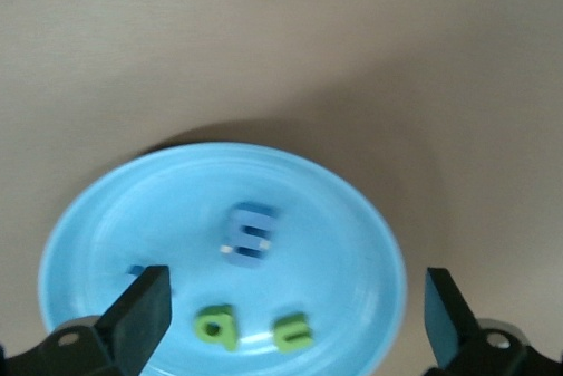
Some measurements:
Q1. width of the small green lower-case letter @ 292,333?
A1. about 2.3 cm

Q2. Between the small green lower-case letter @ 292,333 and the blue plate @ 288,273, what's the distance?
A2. about 4.1 cm

